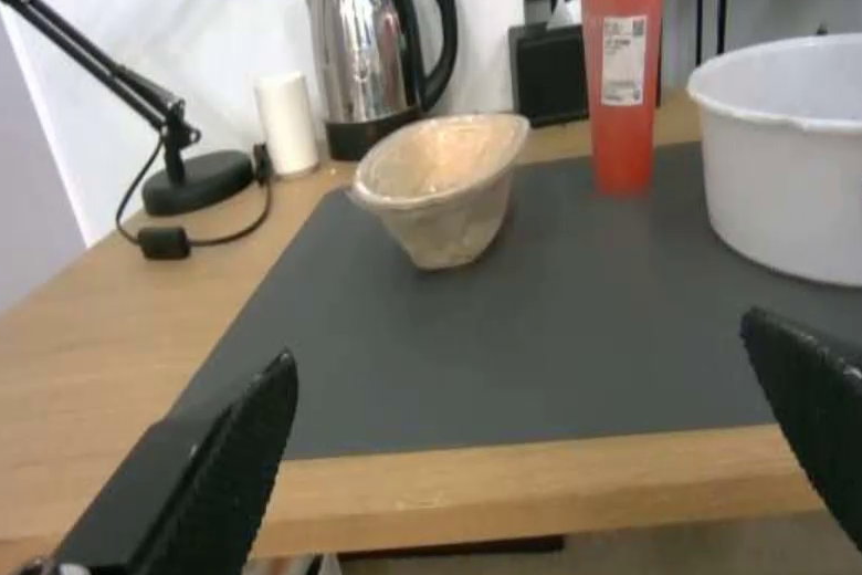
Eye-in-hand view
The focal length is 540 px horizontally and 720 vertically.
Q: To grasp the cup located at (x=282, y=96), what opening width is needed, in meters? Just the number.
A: 0.064
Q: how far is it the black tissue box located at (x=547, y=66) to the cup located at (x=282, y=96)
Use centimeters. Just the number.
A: 35.6
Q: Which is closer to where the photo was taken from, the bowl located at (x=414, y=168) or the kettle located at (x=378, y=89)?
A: bowl
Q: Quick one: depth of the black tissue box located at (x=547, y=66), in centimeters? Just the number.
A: 73.8
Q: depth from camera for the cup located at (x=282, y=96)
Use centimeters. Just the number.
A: 70.7
